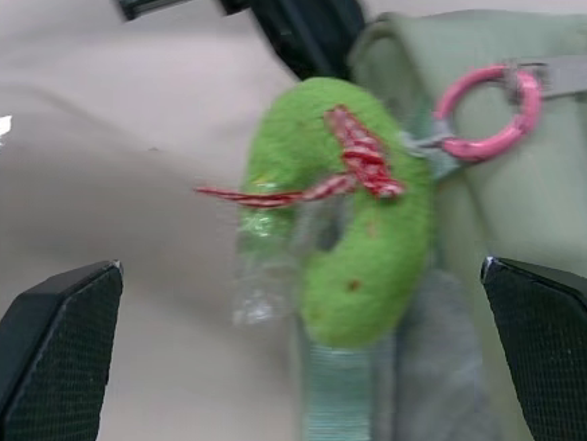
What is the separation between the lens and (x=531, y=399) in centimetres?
8.9

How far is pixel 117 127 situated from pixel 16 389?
27.9 centimetres

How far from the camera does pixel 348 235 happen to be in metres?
0.14

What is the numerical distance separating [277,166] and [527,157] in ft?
0.21

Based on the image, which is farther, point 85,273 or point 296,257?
point 296,257

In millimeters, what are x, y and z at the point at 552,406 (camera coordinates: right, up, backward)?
(39, -28, -82)

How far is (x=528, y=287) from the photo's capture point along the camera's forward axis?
9.0cm

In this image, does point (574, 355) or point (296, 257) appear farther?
point (296, 257)

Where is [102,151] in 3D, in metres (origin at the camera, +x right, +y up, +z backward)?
(-0.113, 0.041, -0.307)

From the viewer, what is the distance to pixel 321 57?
0.18m

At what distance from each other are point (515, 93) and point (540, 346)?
64 mm

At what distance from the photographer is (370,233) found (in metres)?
0.13

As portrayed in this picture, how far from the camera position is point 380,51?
16.2 centimetres

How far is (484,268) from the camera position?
114 mm

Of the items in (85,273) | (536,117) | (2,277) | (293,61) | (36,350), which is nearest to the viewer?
(36,350)

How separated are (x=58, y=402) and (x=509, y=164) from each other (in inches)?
4.05

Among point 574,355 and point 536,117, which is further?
point 536,117

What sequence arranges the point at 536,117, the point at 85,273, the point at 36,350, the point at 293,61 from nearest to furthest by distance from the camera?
1. the point at 36,350
2. the point at 85,273
3. the point at 536,117
4. the point at 293,61

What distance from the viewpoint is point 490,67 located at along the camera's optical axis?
5.04 inches

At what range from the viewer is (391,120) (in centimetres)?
13.9

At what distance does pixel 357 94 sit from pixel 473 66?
0.095ft

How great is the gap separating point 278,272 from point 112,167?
0.601 feet

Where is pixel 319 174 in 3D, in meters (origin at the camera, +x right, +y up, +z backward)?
(0.007, 0.013, -0.146)
